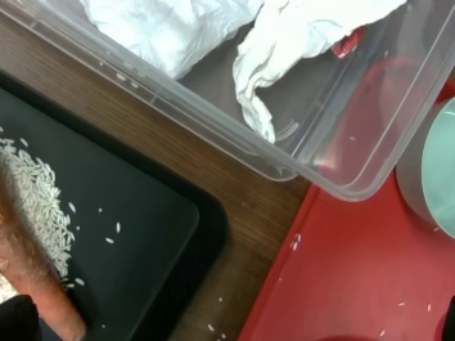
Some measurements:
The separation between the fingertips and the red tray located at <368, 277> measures 272 millimetres.
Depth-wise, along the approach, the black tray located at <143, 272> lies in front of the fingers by 157 millimetres.
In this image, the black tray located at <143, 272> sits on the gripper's left.
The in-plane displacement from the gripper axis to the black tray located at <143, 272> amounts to 70 millimetres to the left and 118 millimetres down.
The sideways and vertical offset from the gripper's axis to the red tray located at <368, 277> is 101 millimetres to the right and 157 millimetres down.
